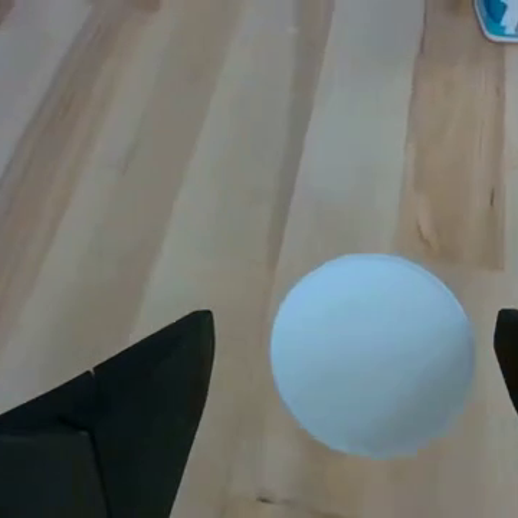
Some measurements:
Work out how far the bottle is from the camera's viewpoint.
0.220 meters
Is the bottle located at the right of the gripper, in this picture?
Yes
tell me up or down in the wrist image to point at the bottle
Up
